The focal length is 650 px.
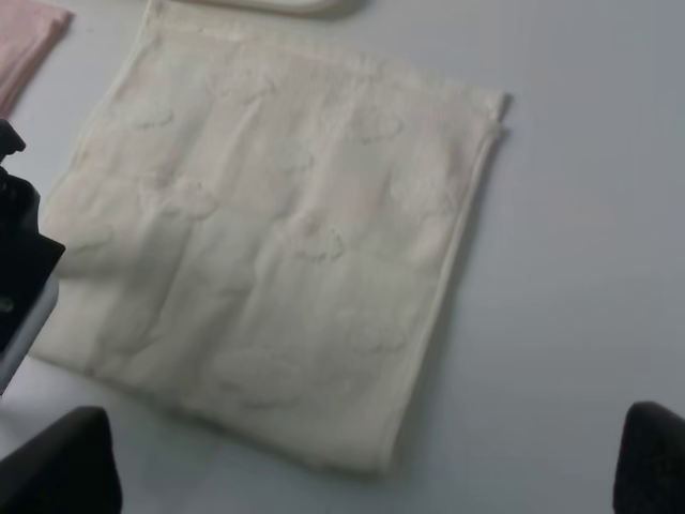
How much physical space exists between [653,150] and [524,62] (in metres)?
0.092

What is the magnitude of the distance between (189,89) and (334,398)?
0.216 m

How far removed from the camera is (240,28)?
0.428 m

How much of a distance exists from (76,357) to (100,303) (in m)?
0.032

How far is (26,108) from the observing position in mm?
418

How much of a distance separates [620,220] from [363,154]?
0.494ft

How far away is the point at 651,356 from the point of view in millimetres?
344

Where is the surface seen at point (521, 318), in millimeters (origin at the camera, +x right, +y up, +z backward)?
(96, -32, -354)

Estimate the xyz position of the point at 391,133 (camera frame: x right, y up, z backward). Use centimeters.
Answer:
(2.8, 7.6, -39.4)

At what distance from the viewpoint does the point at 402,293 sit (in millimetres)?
361

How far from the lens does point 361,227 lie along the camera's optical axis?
375mm

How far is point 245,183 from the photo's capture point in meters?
0.390

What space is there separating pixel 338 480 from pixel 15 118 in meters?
0.299

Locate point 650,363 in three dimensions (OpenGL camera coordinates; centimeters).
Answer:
(15.9, -5.4, -34.3)

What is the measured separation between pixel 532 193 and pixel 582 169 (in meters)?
0.033

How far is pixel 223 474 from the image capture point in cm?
34.2

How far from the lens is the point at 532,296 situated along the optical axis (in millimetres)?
358

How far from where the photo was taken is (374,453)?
335mm
